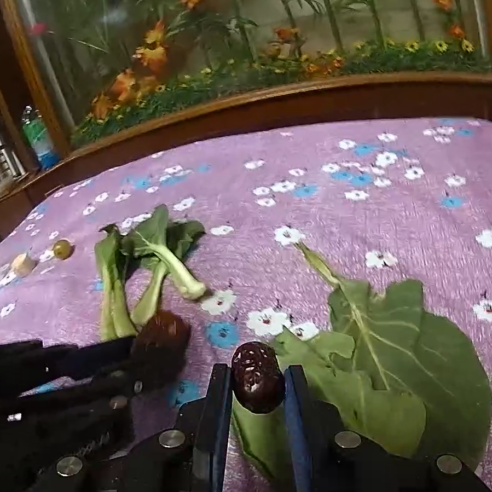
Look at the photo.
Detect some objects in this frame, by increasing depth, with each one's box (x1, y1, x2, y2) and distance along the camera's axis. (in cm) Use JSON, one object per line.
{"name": "large green leaf", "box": [273, 329, 426, 457], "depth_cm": 12.9}
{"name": "large green leaf", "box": [298, 244, 492, 468], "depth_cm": 15.8}
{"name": "large green leaf", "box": [94, 224, 136, 341], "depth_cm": 28.3}
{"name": "large green leaf", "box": [123, 204, 206, 300], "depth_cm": 29.1}
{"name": "large green leaf", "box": [130, 221, 205, 327], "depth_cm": 29.8}
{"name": "small green fruit", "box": [53, 239, 74, 261], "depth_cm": 35.9}
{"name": "green plastic bottle", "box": [21, 105, 60, 170], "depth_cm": 114.2}

